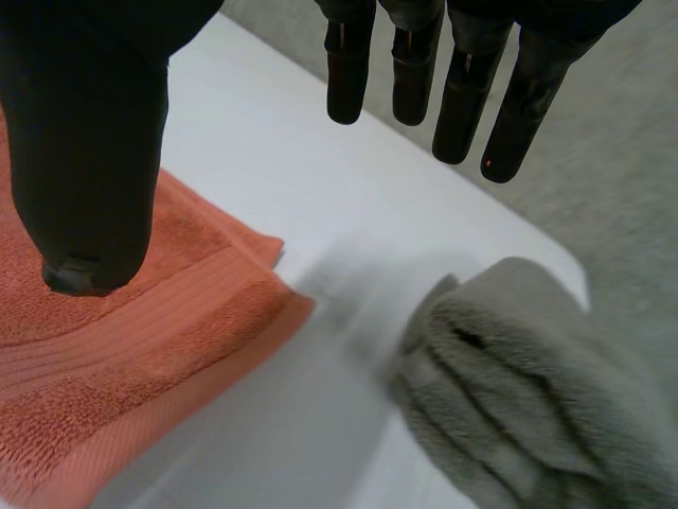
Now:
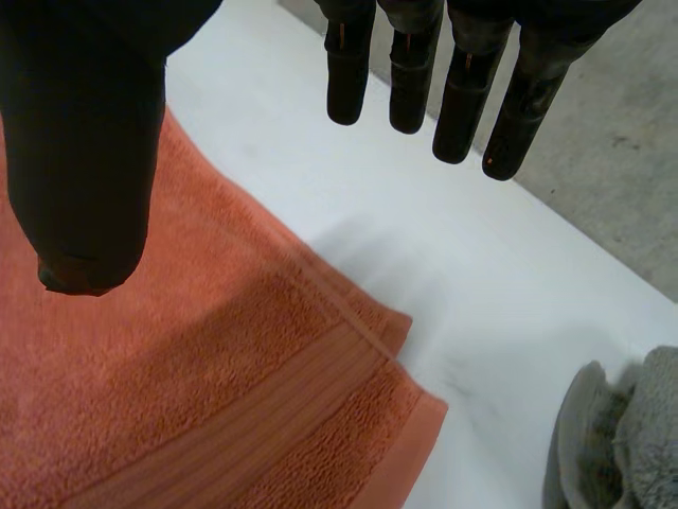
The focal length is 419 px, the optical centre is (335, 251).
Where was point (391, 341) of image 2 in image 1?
[265, 257]
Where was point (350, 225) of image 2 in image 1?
[240, 175]
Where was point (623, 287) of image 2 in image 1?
[498, 222]
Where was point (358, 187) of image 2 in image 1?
[251, 145]
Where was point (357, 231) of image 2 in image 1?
[247, 180]
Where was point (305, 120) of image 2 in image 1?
[204, 91]
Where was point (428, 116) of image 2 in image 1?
hidden
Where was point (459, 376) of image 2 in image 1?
[328, 284]
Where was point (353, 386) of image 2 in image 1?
[232, 289]
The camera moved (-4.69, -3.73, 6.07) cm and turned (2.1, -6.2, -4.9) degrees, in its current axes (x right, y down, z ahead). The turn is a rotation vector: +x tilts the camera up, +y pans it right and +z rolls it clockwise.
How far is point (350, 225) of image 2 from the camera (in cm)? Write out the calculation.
Same point in image 1: (240, 175)
Lens distortion: small
With the camera's turn undone = (240, 175) rotated by (-2.1, 6.2, 4.9) degrees = (293, 186)
Shift in x = 293 - 350 = -57 px
Pixels from centre = 293 - 335 = -42 px
Depth = (focal length * move right - pixels from centre * move ahead) / shift = (419 * (-4.69) - (-42) * 6.07) / (-57) = (-1965.11 - (-254.94)) / (-57) = -1710.17 / (-57) = 30.0 cm
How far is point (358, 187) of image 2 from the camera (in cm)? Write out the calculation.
Same point in image 1: (251, 145)
Lens distortion: small
With the camera's turn undone = (251, 145) rotated by (-2.1, 6.2, 4.9) degrees = (306, 158)
Shift in x = 306 - 358 = -52 px
Pixels from centre = 306 - 335 = -29 px
Depth = (focal length * move right - pixels from centre * move ahead) / shift = (419 * (-4.69) - (-29) * 6.07) / (-52) = (-1965.11 - (-176.03)) / (-52) = -1789.08 / (-52) = 34.4 cm
